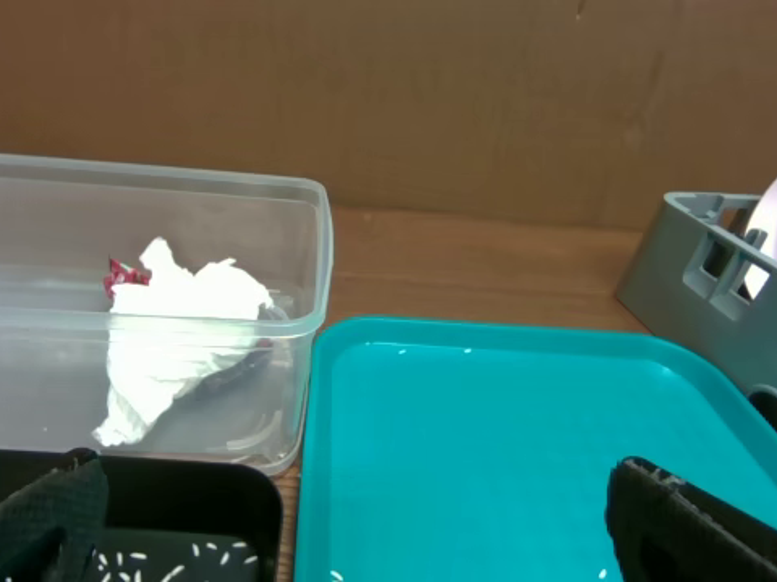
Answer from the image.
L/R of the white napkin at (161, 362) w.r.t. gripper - Left
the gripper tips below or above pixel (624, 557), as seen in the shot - Above
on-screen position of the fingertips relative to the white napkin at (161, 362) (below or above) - Below
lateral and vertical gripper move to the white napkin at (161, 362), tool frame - 11.0 cm to the left, then 9.2 cm down
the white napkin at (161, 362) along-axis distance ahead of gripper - 17.4 cm
